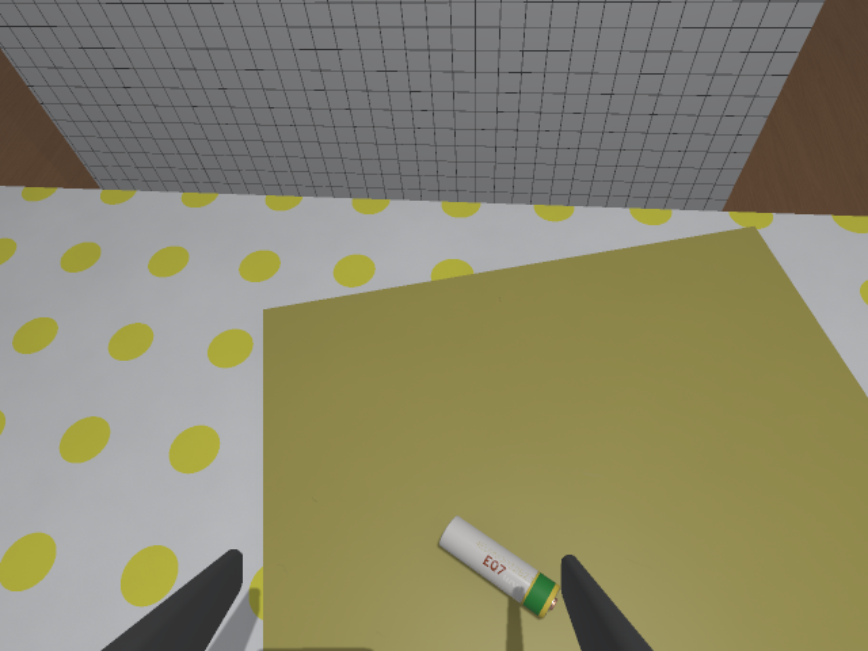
the battery near (x=501, y=566) distance (gripper tips) (millimeters) ... 84
hand-frame displacement to the surface at (x=132, y=450) (millimeters) ... 142 left, 1 up and 125 forward
the surface at (x=117, y=615) distance (gripper tips) (millimeters) ... 161
